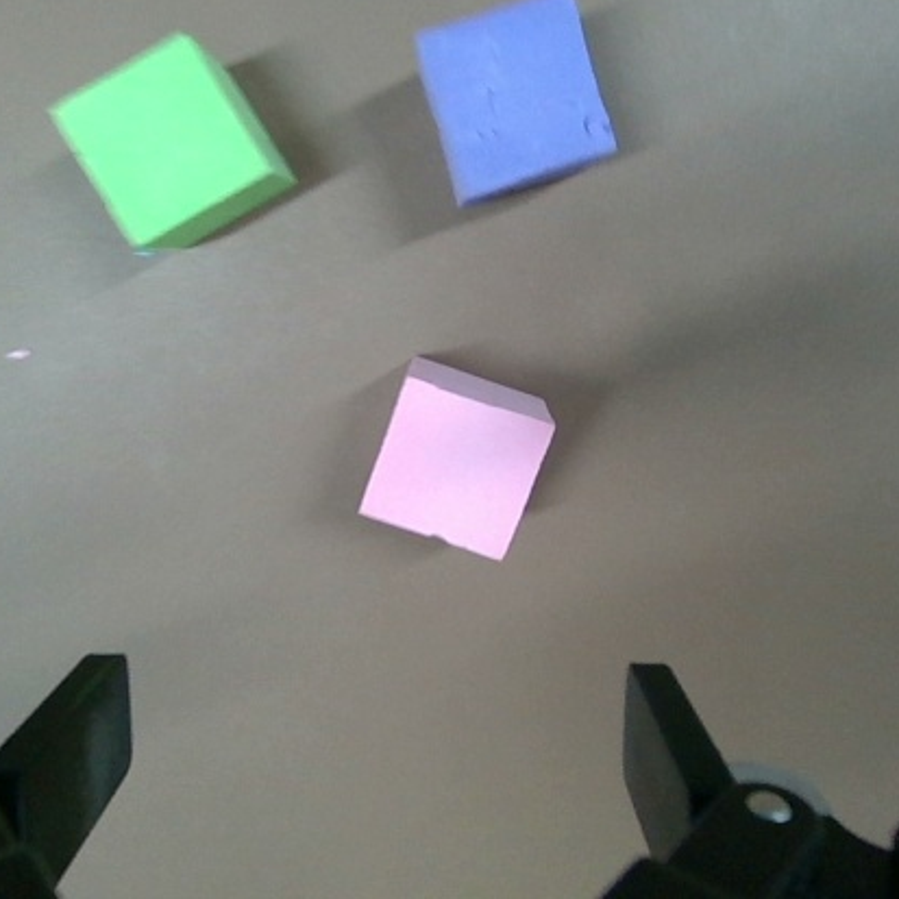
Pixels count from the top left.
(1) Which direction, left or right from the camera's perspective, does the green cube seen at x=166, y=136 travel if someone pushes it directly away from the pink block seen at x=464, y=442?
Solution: left
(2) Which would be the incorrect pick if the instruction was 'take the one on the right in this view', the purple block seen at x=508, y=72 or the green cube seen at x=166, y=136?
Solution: the green cube
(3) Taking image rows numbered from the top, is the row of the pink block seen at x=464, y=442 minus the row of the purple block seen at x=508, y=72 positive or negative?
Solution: positive
